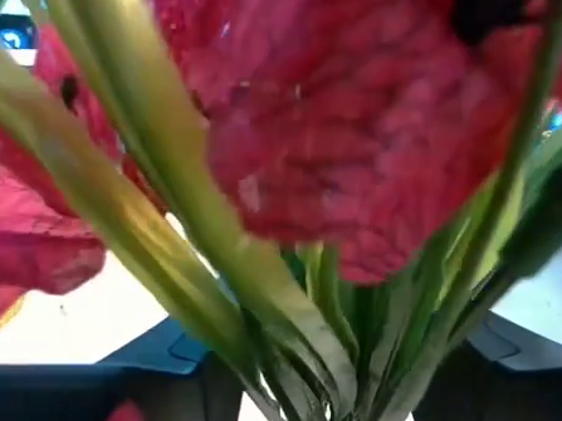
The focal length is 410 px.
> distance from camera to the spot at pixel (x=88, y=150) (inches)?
2.4
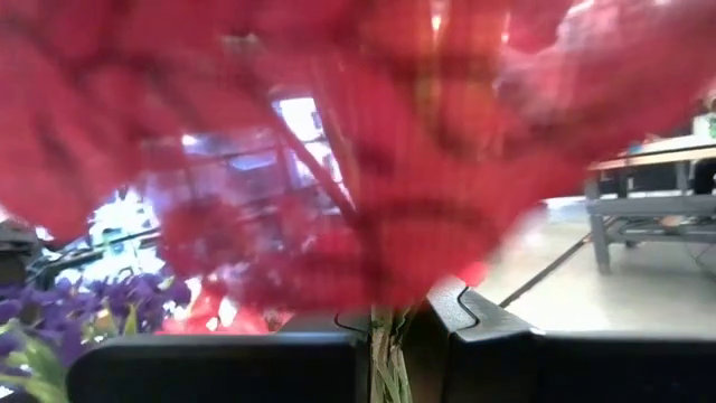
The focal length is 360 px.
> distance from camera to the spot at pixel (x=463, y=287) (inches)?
3.0
